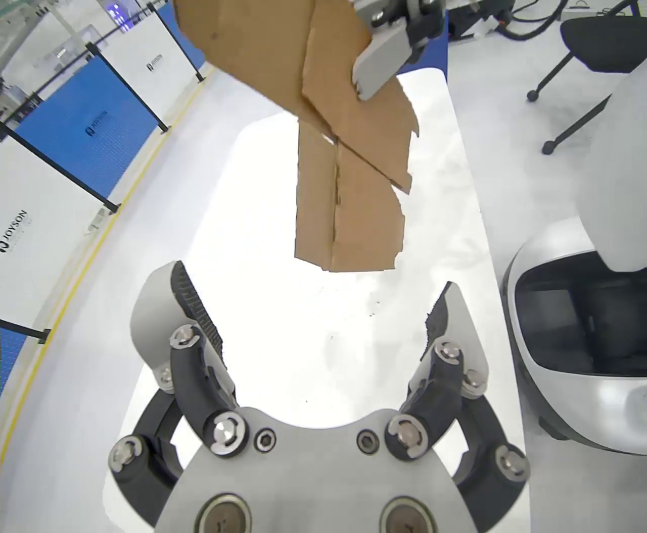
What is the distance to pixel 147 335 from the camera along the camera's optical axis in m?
0.081

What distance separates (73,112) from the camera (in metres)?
2.223

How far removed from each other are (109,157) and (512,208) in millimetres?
3662

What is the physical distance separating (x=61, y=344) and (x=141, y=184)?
180.4cm

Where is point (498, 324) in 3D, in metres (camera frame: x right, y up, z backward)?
(0.221, -0.062, -0.283)

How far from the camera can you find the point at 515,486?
5.5 centimetres

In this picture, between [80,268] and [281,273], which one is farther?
[80,268]

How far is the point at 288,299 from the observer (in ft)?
1.334

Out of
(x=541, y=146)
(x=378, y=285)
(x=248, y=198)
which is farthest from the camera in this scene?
(x=541, y=146)

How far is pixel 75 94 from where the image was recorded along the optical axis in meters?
2.241

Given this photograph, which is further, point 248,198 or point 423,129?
point 248,198

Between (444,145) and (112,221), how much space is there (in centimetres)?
314.1

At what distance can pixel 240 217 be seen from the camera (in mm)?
560

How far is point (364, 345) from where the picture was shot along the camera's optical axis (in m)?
0.328

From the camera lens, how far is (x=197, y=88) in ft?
12.387

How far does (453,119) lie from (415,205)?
8.98 inches

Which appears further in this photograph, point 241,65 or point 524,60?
point 524,60

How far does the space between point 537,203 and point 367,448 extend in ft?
4.479

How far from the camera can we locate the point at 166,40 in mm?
3244

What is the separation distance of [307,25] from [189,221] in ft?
7.167

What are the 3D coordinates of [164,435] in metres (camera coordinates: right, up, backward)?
(-0.049, -0.053, -0.076)

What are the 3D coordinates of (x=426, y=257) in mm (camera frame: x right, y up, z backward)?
(165, 23, -355)

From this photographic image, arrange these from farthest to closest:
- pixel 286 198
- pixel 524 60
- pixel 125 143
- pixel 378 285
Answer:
pixel 125 143 > pixel 524 60 > pixel 286 198 > pixel 378 285
